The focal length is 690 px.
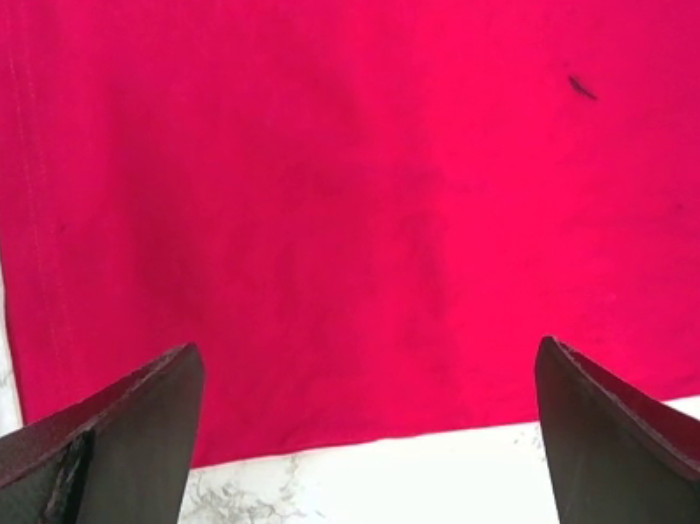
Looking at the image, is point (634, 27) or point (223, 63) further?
point (634, 27)

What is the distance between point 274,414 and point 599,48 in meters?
0.253

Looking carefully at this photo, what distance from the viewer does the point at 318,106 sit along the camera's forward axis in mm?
321

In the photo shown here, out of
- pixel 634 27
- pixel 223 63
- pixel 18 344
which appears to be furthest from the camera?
pixel 634 27

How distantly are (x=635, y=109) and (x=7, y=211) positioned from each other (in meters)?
0.313

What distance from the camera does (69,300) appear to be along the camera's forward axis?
0.291m

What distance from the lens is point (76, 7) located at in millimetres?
293

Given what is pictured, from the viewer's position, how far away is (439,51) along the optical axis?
338mm

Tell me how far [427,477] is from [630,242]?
166mm

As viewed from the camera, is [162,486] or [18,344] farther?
[18,344]

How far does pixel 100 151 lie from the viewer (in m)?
0.295

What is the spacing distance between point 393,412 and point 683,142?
0.220m

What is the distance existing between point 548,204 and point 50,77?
240 millimetres

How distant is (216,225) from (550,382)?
0.203m

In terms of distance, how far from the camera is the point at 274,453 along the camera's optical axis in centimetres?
31.3

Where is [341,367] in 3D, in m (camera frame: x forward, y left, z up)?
(0.322, 0.004, -0.049)

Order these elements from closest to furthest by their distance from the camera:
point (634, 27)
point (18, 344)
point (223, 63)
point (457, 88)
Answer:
point (18, 344) → point (223, 63) → point (457, 88) → point (634, 27)

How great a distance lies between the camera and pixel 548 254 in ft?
1.156

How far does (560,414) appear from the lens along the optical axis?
0.126m

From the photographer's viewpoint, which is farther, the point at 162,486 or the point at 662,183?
the point at 662,183

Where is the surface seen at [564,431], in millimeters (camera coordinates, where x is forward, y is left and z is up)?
(125, -40, -31)

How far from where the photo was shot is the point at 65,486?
0.274ft

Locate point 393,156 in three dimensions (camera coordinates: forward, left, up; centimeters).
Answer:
(33.1, -2.1, 5.0)
